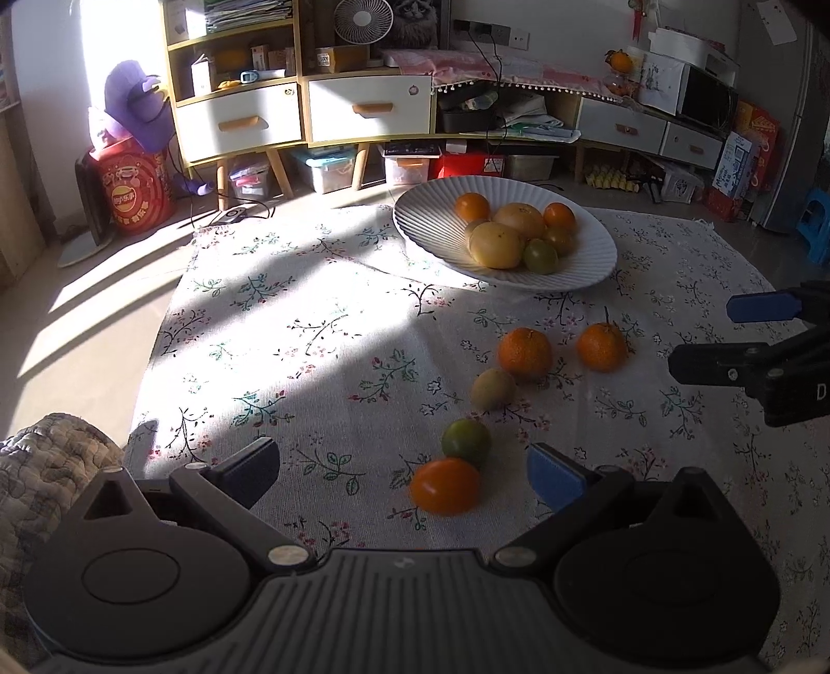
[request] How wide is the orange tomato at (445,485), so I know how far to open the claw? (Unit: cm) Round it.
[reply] About 3 cm
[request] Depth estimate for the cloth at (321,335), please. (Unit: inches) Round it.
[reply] About 11 in
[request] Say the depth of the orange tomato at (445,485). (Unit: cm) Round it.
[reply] About 18 cm
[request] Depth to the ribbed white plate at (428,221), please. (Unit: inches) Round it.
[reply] About 14 in
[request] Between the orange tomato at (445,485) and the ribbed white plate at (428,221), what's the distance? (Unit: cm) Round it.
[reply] About 25 cm
